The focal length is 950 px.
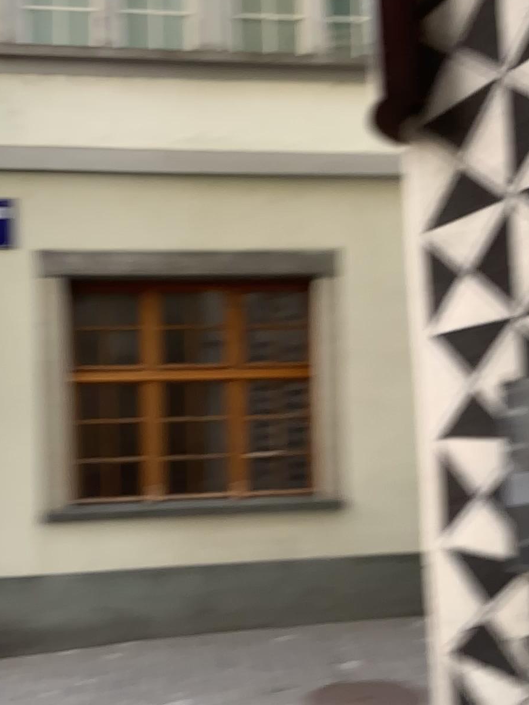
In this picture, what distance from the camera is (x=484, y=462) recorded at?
210 centimetres

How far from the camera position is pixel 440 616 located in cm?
224

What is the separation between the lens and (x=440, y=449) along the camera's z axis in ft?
7.44

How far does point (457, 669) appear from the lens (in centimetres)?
219

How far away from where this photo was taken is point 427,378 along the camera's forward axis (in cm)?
240

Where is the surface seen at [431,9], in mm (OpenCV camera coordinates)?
(412, -846, 2359)

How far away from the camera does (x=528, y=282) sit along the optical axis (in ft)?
6.42

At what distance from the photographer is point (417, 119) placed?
2398mm

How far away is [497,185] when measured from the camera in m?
2.06

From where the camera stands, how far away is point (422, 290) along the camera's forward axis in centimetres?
234
